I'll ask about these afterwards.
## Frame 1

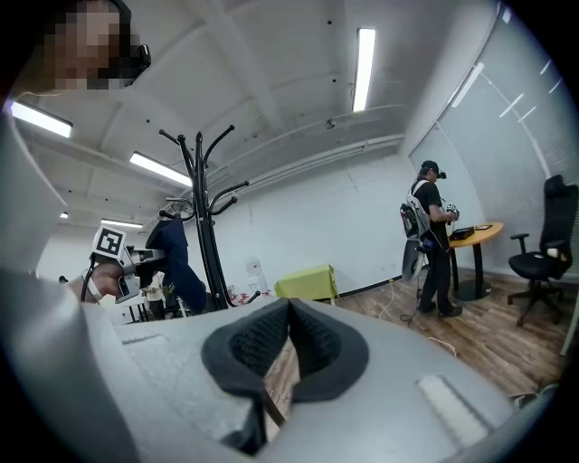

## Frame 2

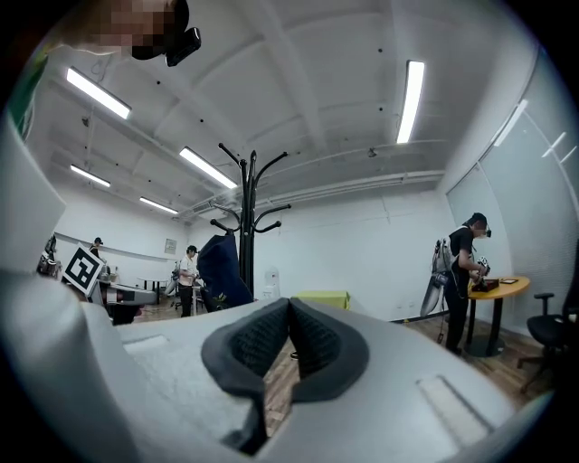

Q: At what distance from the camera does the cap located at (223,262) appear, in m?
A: 0.38 m
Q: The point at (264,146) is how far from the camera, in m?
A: 2.75 m
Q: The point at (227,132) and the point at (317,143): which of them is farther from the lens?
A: the point at (317,143)
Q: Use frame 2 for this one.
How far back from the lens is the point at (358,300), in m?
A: 2.32 m
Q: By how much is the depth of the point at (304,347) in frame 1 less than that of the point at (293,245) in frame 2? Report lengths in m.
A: 3.06 m
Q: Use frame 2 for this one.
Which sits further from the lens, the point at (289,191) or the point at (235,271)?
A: the point at (289,191)
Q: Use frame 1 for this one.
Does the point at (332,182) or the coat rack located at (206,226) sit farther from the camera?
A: the point at (332,182)
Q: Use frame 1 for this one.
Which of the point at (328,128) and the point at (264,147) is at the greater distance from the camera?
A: the point at (264,147)
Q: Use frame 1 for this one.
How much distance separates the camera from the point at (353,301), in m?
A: 2.18 m
